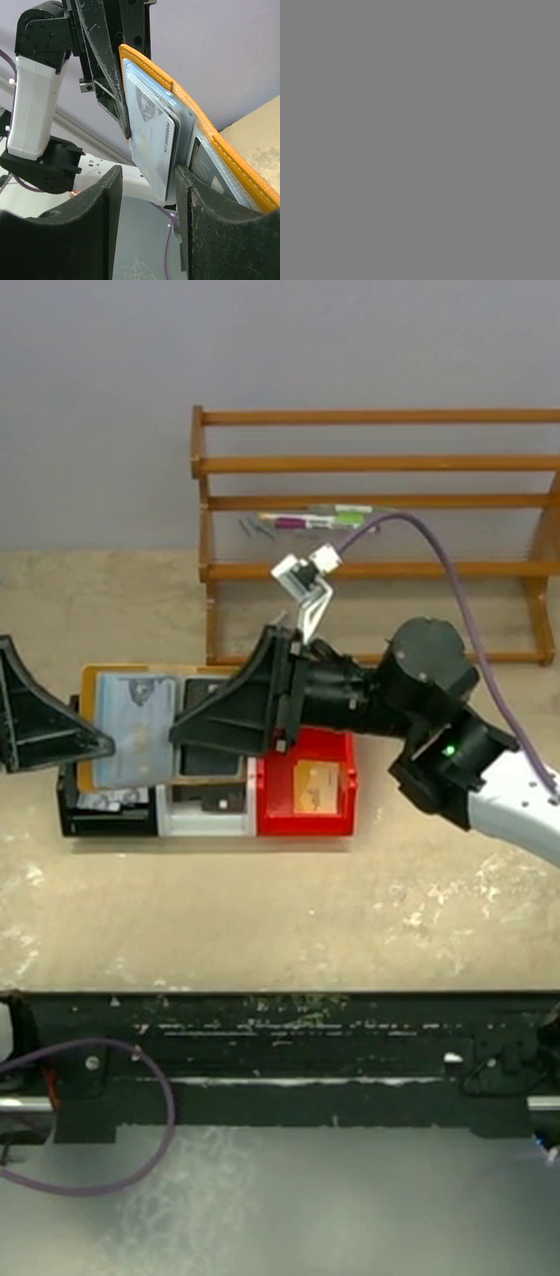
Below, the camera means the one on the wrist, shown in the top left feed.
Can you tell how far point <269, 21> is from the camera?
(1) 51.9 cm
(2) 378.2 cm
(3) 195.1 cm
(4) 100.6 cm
(1) 51.9 cm
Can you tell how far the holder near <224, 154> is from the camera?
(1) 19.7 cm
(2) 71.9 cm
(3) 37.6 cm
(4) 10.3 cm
(4) 10.3 cm
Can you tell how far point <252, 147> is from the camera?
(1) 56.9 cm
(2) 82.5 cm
(1) 56.9 cm
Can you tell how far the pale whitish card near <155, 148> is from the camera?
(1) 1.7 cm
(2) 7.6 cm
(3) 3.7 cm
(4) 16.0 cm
(4) 16.0 cm
